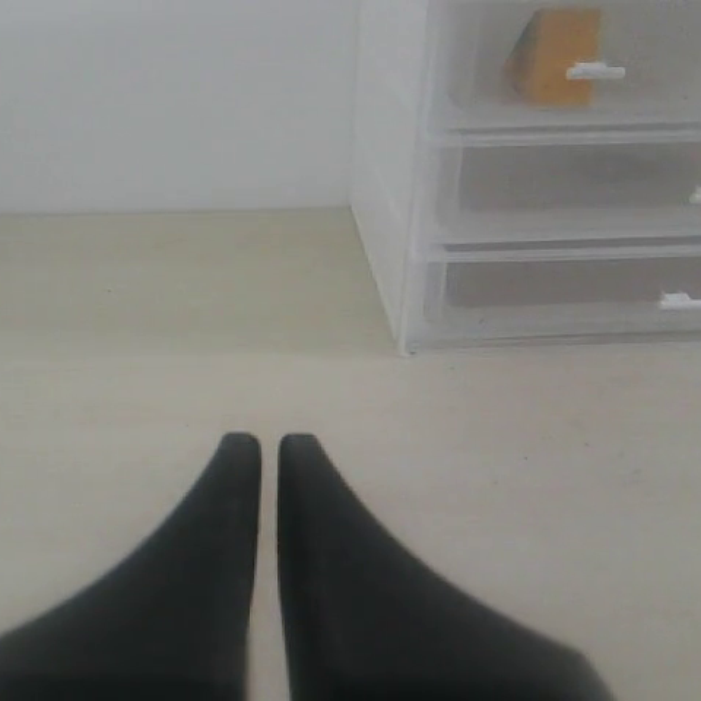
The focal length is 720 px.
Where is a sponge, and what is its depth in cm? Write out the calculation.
Pixel: (558, 56)
Endpoints: (508, 58), (598, 58)
Span in the image = 598 - 508 = 90 px
True span: about 4.9 cm
Distance = focal length * true span / span in the image = 720 * 4.9 / 90 = 39.2 cm
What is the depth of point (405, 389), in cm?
45.2
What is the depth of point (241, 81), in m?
0.618
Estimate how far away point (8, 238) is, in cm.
64.7
